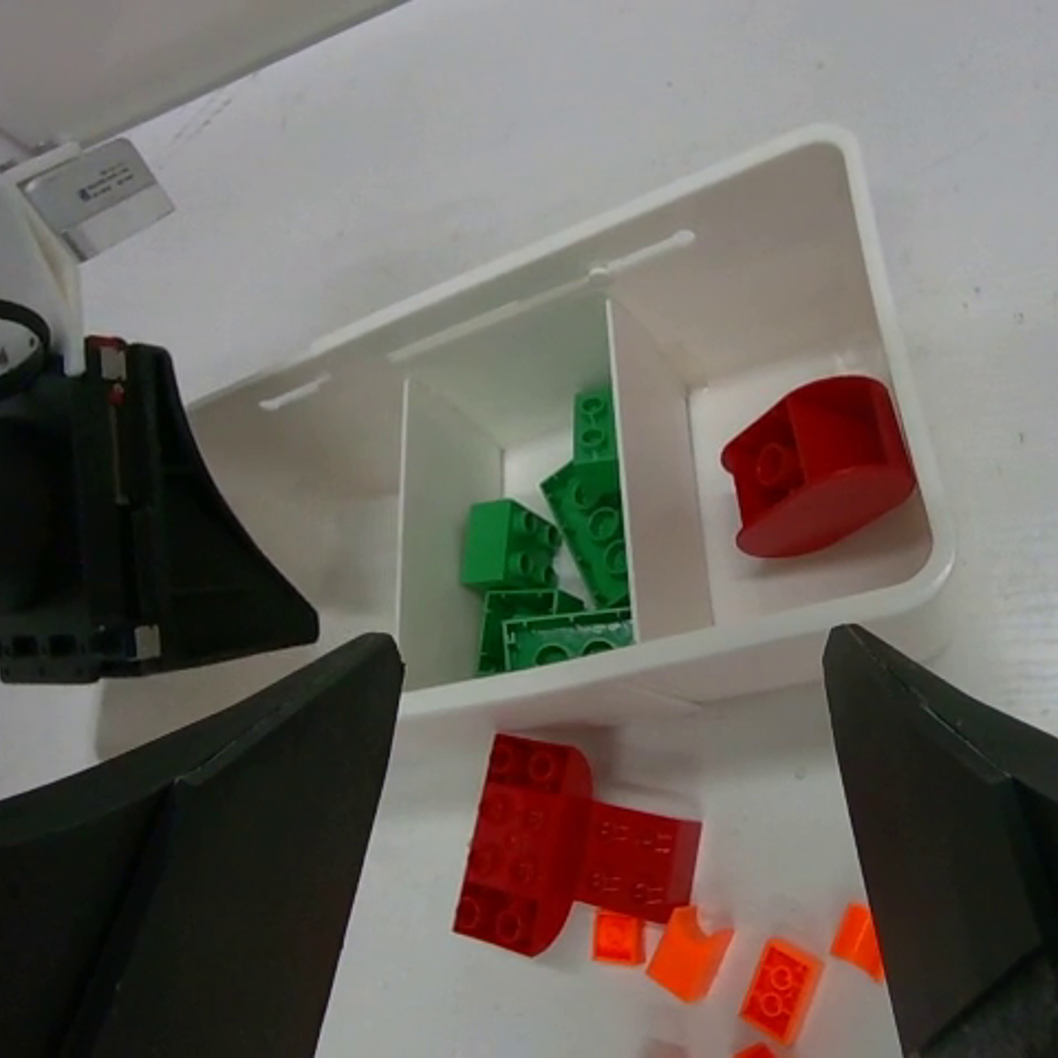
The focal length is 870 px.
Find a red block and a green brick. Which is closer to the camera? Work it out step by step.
Red block: pixel (821, 463), depth: about 24.9 cm
Green brick: pixel (512, 545), depth: about 31.4 cm
Comparison: 24.9 < 31.4
Closer: red block
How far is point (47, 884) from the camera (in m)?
0.062
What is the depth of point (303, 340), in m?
0.474
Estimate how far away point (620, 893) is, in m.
0.274
